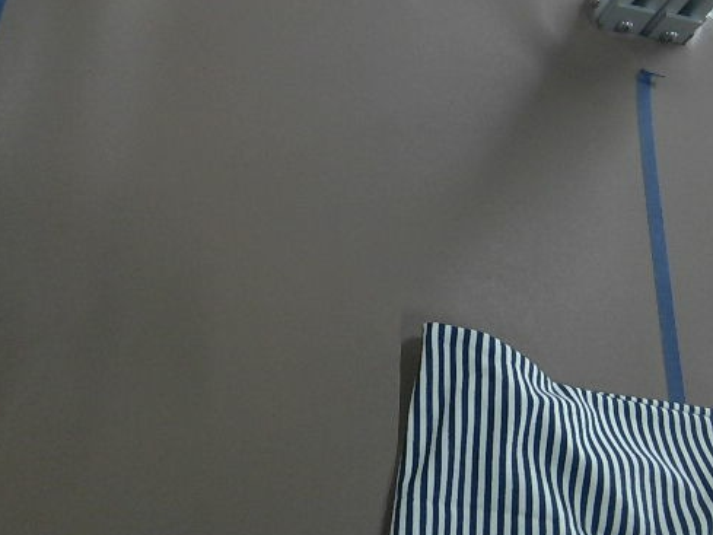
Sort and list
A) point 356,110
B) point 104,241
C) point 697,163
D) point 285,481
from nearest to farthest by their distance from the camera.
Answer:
point 285,481, point 104,241, point 356,110, point 697,163

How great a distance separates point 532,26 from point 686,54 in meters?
0.111

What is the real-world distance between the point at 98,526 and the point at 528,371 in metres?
0.221

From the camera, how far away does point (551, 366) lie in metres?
0.366

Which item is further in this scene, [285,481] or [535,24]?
[535,24]

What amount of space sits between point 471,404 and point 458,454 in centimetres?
2.6

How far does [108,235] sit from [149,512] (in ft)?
0.450

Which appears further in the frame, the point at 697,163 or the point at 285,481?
the point at 697,163

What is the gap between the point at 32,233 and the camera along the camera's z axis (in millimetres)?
331

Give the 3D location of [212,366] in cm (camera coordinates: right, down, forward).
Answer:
(-7.0, 4.8, 32.5)

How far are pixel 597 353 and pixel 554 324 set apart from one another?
27 mm

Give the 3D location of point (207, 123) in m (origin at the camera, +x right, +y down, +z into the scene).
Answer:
(-0.083, -0.081, 0.377)

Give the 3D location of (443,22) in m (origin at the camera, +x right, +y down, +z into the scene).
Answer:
(0.056, -0.157, 0.443)

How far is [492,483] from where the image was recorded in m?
0.328

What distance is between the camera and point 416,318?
1.177ft

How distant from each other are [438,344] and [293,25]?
214 mm

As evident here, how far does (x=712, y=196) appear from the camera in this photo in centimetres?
43.4

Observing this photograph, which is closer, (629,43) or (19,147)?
(19,147)

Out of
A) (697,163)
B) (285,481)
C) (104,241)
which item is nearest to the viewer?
(285,481)

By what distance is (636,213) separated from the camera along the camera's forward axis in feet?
1.365

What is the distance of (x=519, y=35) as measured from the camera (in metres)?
0.452

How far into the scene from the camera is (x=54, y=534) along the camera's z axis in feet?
0.926

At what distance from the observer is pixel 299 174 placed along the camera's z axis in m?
0.377
